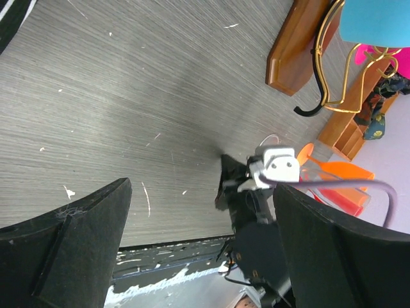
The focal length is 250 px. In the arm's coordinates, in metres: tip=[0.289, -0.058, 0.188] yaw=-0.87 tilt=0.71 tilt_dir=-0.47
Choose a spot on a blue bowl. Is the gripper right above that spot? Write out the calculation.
Blue bowl: at (378, 20)
Going straight down, the gripper lands at: (98, 91)
Error right in the image ≈ 0.243 m
Error up in the image ≈ 0.067 m
Image right, in the arm's axes = (cos(yaw), sin(yaw)) = (cos(-0.87), sin(-0.87)) = (0.645, -0.764)
Image up, in the arm's axes = (-sin(yaw), cos(yaw)) = (0.764, 0.645)
Move = error right × image right + error up × image up = 0.243 × (0.645, -0.764) + 0.067 × (0.764, 0.645) = (0.208, -0.142) m
New position = tip + move = (0.289, -0.058) + (0.208, -0.142) = (0.497, -0.200) m
Distance to move = √(0.208² + (-0.142)²) = 0.252 m
Lined up (within 0.02 m)? 0.252 ≥ 0.02, so no
